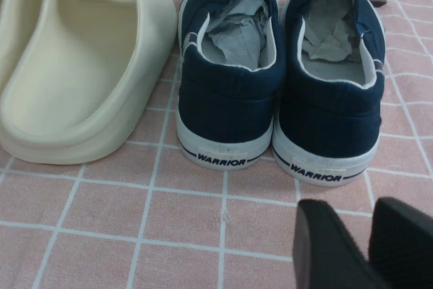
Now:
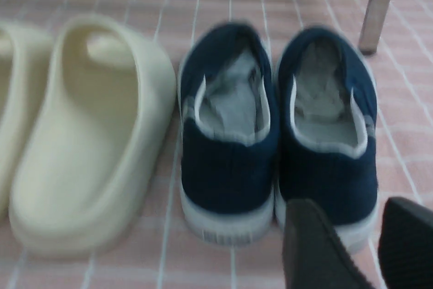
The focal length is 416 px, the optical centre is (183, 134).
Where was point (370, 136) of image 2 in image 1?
[380, 76]
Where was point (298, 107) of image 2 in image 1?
[304, 49]
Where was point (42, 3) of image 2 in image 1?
out of view
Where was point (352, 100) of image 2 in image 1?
[361, 42]
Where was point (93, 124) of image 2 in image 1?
[87, 52]
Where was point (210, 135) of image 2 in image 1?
[212, 64]
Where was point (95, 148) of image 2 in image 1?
[89, 78]
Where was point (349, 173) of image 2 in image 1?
[354, 110]
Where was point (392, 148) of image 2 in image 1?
[396, 94]
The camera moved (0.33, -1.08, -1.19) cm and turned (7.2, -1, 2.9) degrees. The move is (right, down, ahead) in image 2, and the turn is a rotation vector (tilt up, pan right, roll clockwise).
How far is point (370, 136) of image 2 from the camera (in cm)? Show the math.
Same point in image 1: (380, 76)
Lens distortion: small
Corrected for the turn = (380, 76) rotated by (-7.2, 1, -2.9) degrees = (385, 118)
Shift in y = 118 - 136 = -18 px
Pixels from centre = 118 - 134 = -16 px
Depth = (focal length * move down - pixels from centre * move ahead) / shift = (416 * (-1.08) - (-16) * (-1.19)) / (-18) = (-449.28 - 19.04) / (-18) = -468.32 / (-18) = 26.0 cm
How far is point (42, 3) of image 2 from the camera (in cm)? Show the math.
Same point in image 1: out of view, so can't triangulate
Depth by eye ~ 61.3 cm
